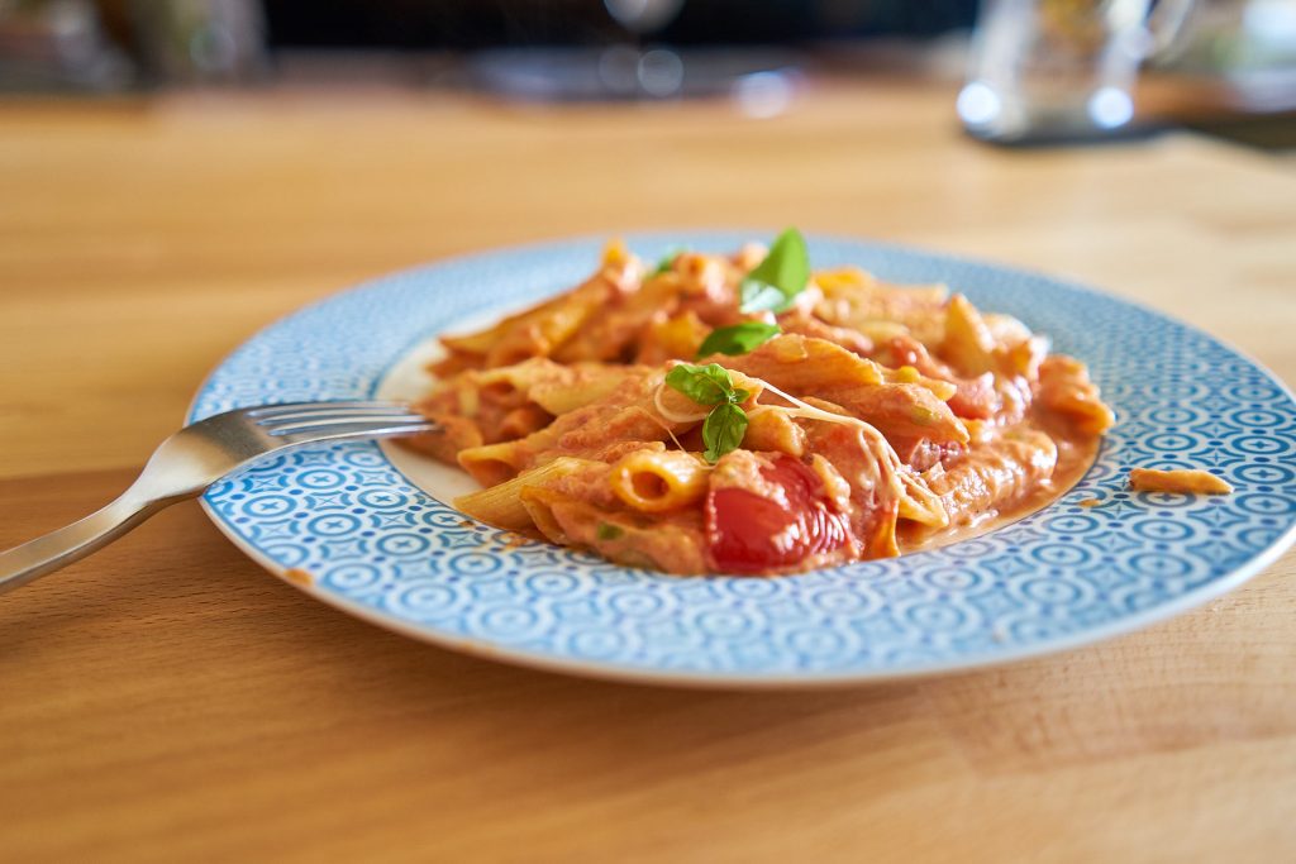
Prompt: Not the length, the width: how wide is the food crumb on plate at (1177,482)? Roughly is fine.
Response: 6 mm

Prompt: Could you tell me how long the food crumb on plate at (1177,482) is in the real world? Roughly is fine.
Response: 23 mm

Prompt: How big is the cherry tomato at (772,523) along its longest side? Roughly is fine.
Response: 30 mm

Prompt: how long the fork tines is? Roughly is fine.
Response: 46 mm

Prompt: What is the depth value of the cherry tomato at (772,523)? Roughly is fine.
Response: 343 mm

